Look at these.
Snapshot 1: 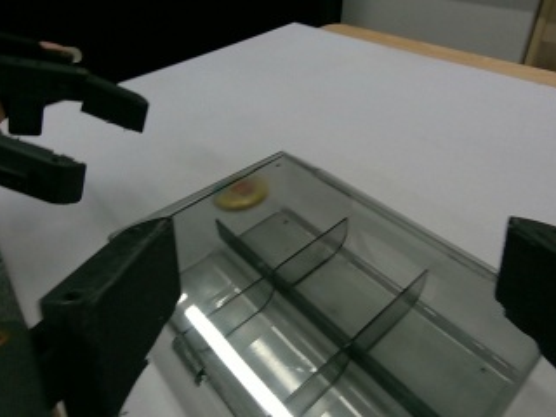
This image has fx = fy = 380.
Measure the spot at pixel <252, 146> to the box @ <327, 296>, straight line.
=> 18.4 centimetres.
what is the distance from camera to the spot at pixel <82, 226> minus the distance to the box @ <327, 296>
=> 7.8 centimetres.
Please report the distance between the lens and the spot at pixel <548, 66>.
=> 139.2 centimetres.
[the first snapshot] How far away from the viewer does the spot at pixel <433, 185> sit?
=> 28.7 centimetres.
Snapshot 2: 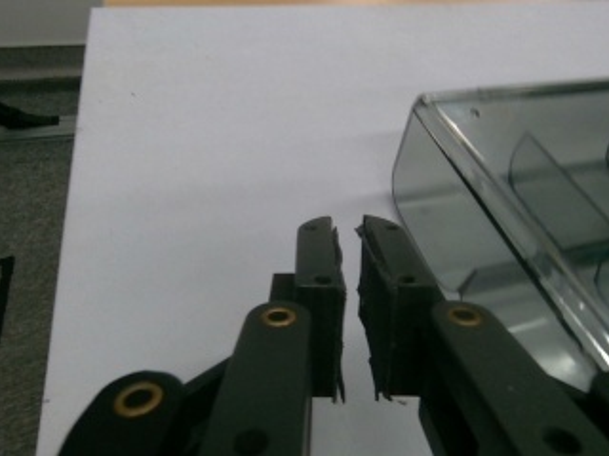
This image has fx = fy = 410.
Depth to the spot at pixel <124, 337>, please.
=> 13.7 centimetres.
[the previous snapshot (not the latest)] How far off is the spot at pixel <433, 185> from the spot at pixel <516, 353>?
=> 14.0 centimetres.
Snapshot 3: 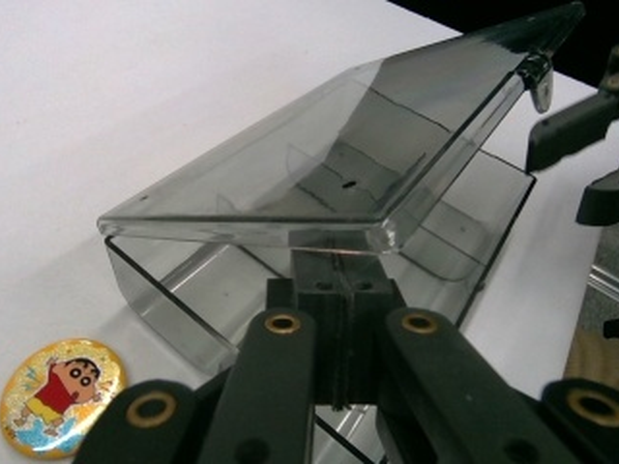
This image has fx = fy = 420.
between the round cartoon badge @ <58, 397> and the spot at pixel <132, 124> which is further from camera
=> The spot at pixel <132, 124>.
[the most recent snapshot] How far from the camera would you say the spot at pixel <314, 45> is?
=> 38.3 centimetres.
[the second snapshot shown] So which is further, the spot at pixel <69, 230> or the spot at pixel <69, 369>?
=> The spot at pixel <69, 230>.
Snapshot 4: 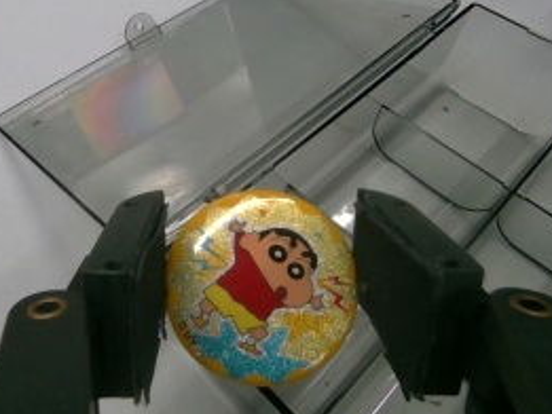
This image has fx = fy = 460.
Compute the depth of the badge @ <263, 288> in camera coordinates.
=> 9.3 centimetres.
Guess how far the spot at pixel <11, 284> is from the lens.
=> 16.2 centimetres.
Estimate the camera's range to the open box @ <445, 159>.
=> 21.7 centimetres.
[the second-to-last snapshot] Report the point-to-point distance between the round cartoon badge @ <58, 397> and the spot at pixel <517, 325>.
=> 21.3 centimetres.
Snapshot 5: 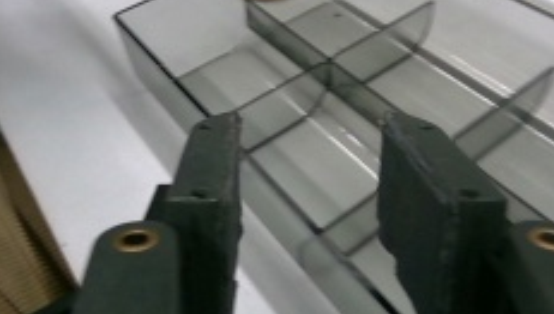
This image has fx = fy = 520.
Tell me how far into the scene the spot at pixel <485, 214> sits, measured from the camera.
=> 7.0 centimetres.
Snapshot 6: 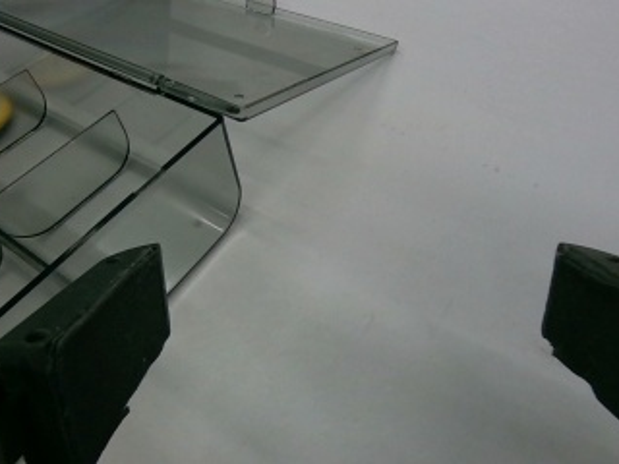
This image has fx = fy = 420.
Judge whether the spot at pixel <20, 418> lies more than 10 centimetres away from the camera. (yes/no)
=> No.
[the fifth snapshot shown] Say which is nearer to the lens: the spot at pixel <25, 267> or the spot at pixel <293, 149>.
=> The spot at pixel <293, 149>.
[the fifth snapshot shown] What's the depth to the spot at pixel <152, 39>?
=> 22.6 centimetres.
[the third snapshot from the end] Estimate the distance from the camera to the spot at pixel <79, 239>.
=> 17.5 centimetres.
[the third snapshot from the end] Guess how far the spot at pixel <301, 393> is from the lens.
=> 15.6 centimetres.
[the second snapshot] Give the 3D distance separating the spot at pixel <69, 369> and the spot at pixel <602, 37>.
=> 41.7 centimetres.
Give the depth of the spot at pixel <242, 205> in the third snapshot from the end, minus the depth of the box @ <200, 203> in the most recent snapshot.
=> -6.8 centimetres.
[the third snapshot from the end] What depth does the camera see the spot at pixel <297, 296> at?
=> 9.3 centimetres.
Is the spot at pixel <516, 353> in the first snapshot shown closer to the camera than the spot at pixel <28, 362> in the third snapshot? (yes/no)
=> No.
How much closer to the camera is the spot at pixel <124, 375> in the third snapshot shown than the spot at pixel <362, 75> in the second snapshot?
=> 9.3 centimetres.
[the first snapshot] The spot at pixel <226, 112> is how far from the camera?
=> 42.0 centimetres.
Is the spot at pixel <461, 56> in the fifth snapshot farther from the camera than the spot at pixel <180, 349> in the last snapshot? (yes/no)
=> Yes.
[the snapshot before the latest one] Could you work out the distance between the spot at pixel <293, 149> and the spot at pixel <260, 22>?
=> 6.7 centimetres.
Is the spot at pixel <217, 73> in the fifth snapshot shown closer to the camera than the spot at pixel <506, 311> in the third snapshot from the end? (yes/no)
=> No.
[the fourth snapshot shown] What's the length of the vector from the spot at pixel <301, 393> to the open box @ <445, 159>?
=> 12.3 centimetres.
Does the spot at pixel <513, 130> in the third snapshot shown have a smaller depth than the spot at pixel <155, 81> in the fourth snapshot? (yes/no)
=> No.
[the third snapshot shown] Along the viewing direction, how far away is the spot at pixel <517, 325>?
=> 22.2 centimetres.
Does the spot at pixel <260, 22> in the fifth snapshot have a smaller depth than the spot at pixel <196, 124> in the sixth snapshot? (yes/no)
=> No.
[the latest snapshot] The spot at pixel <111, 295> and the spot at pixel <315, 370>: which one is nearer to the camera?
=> The spot at pixel <111, 295>.
